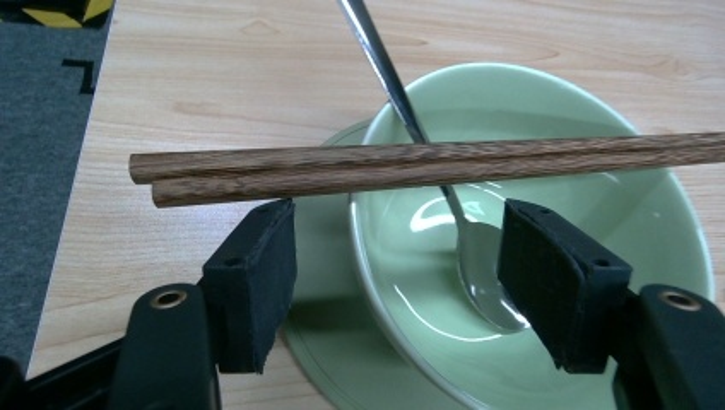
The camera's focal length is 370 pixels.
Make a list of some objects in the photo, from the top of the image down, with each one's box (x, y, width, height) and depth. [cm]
1. metal spoon: [339, 0, 189, 333], 14.7 cm
2. green bowl: [351, 63, 362, 347], 16.4 cm
3. green plate: [284, 123, 176, 285], 15.4 cm
4. brown wooden chopstick: [152, 133, 573, 74], 10.6 cm
5. brown wooden chopstick: [130, 133, 595, 51], 9.1 cm

